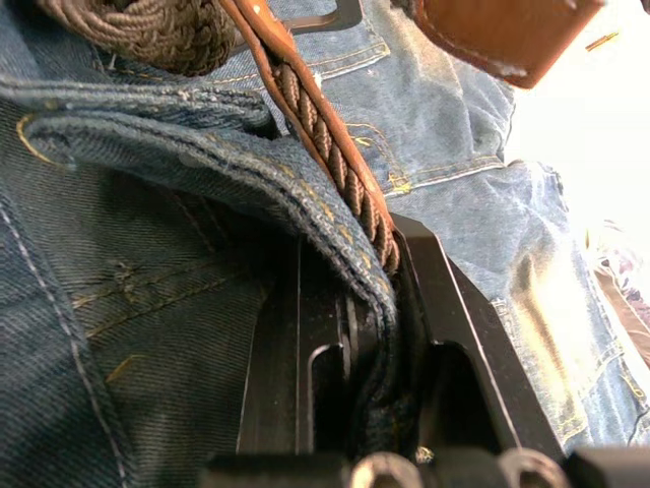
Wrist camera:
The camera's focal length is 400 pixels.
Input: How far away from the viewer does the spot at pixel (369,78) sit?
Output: 25.2 cm
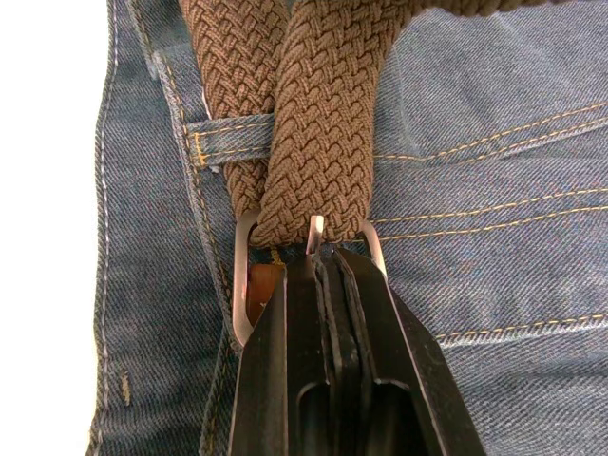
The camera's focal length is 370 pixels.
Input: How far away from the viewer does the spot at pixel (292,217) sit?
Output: 9.4 cm
